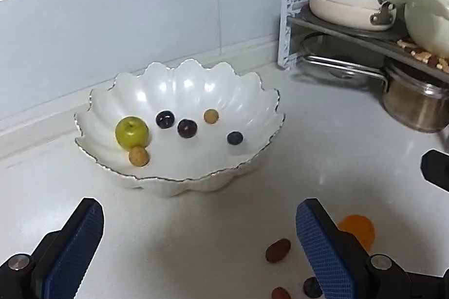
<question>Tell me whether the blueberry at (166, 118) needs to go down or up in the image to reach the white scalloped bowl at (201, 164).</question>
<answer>down</answer>
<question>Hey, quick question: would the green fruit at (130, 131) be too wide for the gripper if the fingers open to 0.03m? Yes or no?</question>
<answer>yes</answer>
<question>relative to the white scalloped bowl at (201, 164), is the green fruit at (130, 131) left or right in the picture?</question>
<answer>left</answer>
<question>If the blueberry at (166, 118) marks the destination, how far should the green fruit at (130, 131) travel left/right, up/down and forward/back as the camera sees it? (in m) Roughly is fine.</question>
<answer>right 0.04m, then up 0.02m, then forward 0.05m</answer>
